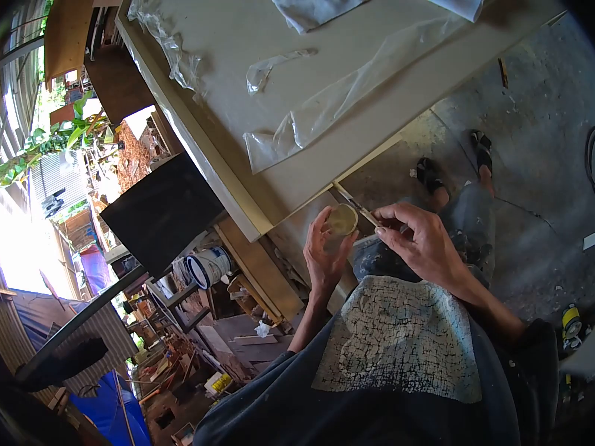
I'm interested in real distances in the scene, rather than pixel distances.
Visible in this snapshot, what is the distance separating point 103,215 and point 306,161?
115.4 centimetres

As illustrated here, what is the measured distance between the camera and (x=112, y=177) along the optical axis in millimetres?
2183

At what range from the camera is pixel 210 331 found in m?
2.476

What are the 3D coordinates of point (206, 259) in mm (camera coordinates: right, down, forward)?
(-483, 196, 1140)

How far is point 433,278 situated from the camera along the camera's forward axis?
22.9cm

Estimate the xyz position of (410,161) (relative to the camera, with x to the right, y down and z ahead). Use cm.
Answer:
(60.6, -33.2, 108.5)

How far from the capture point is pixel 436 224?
23.2 centimetres

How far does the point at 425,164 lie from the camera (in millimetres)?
1006

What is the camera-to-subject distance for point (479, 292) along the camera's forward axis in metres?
0.206

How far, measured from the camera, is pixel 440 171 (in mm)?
989

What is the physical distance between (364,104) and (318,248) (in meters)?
0.305

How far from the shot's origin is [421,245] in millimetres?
239

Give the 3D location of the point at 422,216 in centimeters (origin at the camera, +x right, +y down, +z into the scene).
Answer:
(14.8, -0.8, 24.1)

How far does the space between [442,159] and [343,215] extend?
92.6 cm

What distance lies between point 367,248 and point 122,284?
105.8cm

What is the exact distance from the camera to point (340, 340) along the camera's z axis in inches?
9.47
